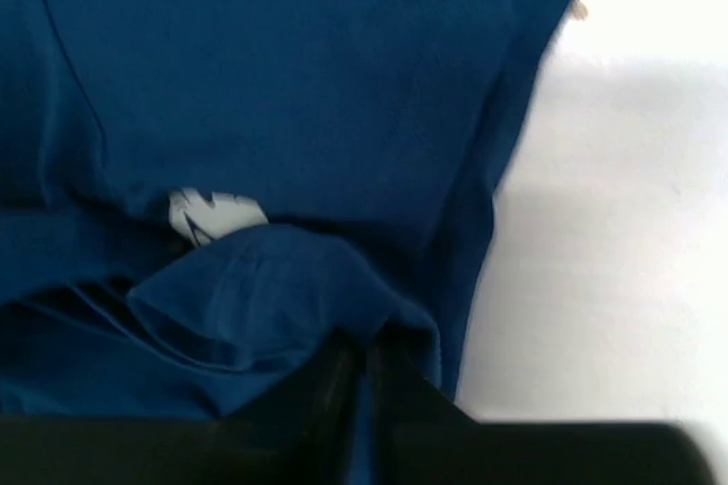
- hand lined up w/ the blue t-shirt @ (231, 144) to within 3cm? Reply YES or NO.
- NO
- What is the depth gap between the gripper fingertips and the blue t-shirt, along the approach direction only, in cm?
- 6.9cm
